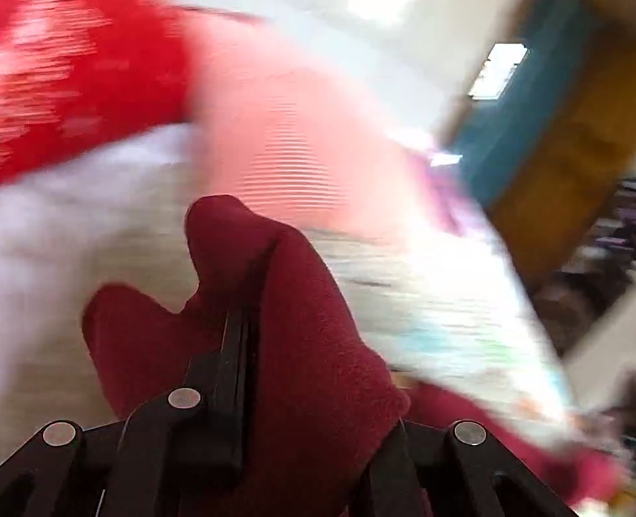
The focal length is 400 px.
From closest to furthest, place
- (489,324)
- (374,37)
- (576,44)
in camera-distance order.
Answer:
1. (489,324)
2. (374,37)
3. (576,44)

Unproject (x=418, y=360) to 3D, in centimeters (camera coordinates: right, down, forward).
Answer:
(12.3, 12.2, 46.5)

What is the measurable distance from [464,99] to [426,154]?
1.80 metres

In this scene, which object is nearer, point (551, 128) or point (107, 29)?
point (107, 29)

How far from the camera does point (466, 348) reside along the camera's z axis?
0.54 meters

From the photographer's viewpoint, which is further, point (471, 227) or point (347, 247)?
point (471, 227)

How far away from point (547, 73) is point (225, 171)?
315.8cm

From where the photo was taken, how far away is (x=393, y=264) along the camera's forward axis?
0.61 m

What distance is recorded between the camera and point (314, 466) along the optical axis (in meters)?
0.07

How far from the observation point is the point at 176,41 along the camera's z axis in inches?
19.86

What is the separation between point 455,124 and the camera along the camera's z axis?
2.80 meters

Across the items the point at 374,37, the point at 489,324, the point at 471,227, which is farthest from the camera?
the point at 374,37

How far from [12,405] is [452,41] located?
223.2 centimetres

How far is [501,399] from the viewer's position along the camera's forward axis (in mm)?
486

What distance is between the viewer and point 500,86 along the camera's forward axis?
8.694 ft

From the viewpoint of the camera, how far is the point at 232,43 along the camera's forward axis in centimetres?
52.6

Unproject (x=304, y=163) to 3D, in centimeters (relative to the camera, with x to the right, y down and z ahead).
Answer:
(-1.5, -11.1, 46.7)

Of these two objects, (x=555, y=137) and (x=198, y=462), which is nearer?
(x=198, y=462)

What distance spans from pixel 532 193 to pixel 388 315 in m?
2.95

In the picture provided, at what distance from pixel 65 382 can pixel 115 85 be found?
333 mm

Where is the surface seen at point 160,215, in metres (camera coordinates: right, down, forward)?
(-0.173, -0.046, 0.419)

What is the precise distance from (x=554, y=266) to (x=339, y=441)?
283.7cm

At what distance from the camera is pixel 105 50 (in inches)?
14.24
